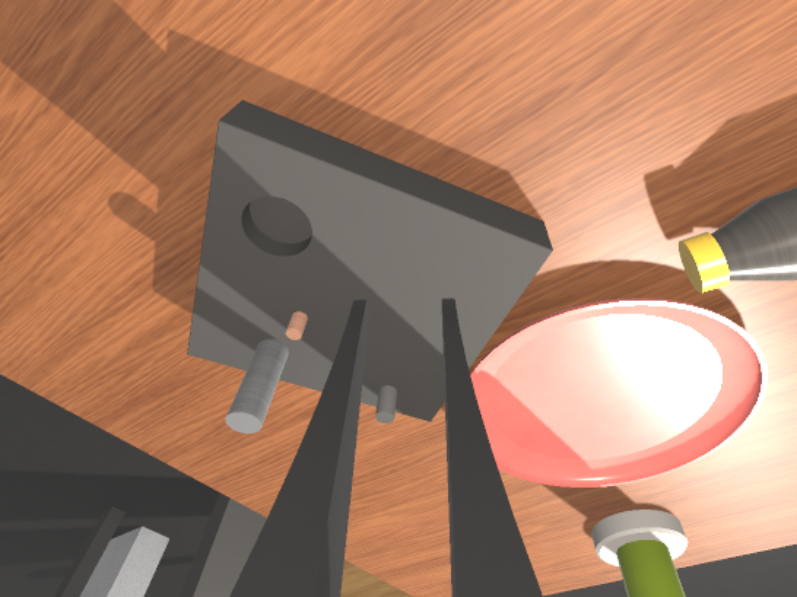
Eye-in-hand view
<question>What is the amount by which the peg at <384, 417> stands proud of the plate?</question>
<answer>2.1 cm.</answer>
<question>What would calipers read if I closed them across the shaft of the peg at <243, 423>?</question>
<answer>1.9 cm.</answer>
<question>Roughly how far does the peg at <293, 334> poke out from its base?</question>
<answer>1.4 cm.</answer>
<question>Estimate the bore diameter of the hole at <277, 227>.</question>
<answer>3.5 cm.</answer>
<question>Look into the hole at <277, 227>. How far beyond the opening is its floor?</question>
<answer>1.2 cm.</answer>
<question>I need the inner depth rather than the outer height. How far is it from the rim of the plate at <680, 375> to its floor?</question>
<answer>1.3 cm.</answer>
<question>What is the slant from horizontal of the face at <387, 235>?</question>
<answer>0°.</answer>
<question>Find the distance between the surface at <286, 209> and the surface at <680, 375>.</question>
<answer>28.9 cm.</answer>
